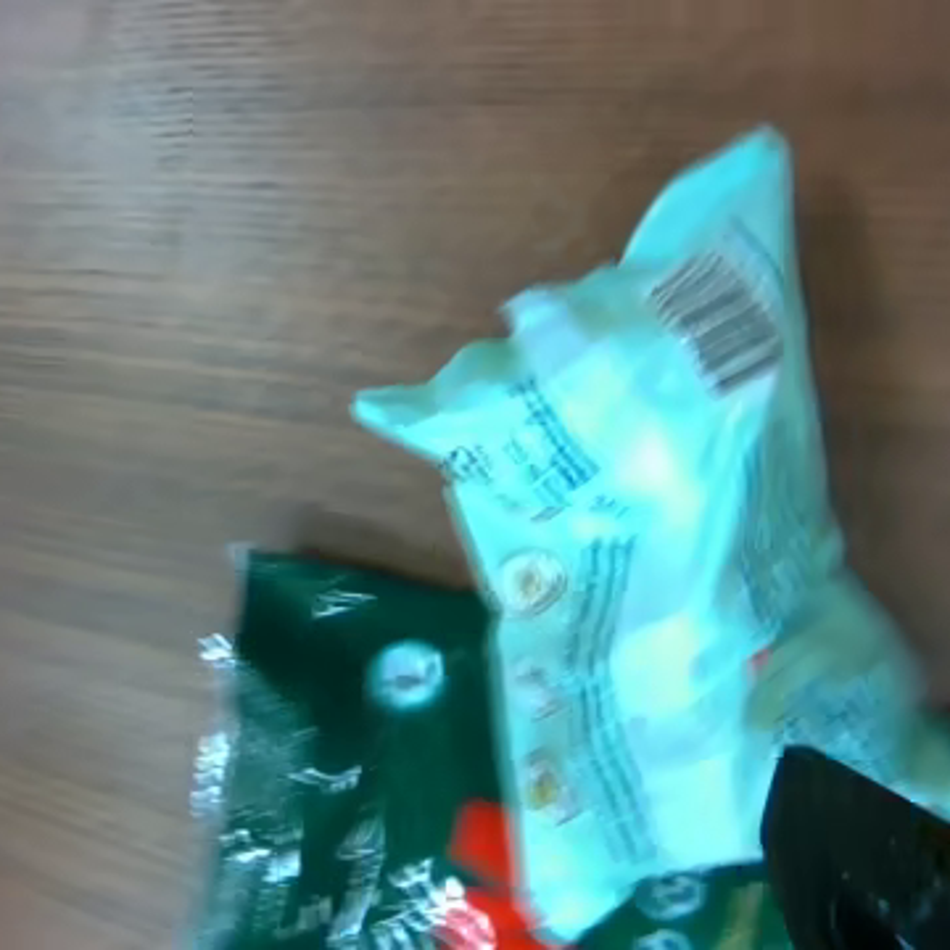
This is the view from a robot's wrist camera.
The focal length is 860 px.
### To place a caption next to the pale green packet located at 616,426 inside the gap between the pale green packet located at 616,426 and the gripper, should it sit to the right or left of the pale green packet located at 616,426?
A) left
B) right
A

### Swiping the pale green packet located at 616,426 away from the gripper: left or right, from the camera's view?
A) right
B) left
A

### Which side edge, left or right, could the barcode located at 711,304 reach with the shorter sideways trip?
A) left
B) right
B

